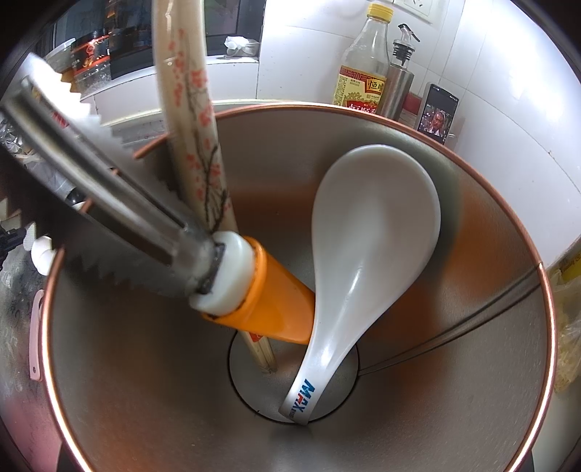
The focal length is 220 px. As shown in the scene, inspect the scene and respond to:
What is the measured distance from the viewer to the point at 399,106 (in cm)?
26.9

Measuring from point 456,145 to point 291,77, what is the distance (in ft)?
1.02

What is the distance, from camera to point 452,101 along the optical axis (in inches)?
8.88

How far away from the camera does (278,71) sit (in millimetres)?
266

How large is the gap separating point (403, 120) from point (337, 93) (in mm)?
133

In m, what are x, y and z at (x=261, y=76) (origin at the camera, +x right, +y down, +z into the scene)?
(-0.053, -0.285, 0.268)

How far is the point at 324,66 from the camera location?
26.5 centimetres

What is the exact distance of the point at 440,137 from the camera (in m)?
0.28

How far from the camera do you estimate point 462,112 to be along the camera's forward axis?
25.5 cm

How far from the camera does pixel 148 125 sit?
275mm

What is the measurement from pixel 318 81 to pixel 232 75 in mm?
142

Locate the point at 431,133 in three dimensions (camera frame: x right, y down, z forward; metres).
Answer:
(0.221, -0.196, 0.273)

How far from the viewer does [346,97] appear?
0.761ft

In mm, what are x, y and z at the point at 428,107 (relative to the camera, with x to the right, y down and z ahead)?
(201, -223, 238)

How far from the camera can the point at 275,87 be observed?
0.29m
